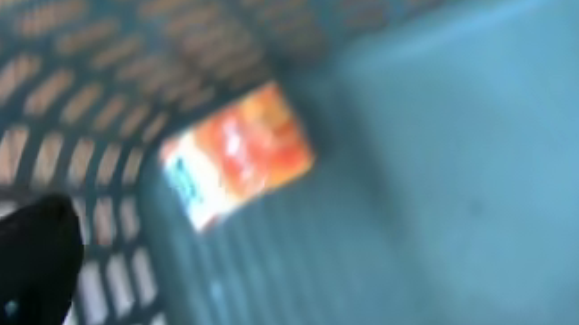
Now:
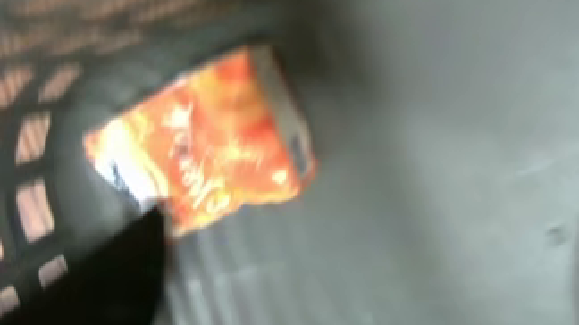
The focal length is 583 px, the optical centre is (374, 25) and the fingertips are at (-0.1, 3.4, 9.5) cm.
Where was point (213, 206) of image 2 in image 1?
[251, 181]
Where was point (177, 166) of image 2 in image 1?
[228, 158]
